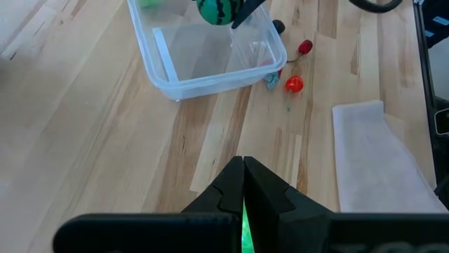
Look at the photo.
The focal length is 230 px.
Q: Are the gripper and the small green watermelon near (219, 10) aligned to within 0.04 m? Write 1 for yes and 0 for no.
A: 0
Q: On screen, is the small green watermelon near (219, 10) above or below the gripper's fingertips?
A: above
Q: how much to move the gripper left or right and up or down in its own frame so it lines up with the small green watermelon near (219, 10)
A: left 0.019 m, then up 0.091 m
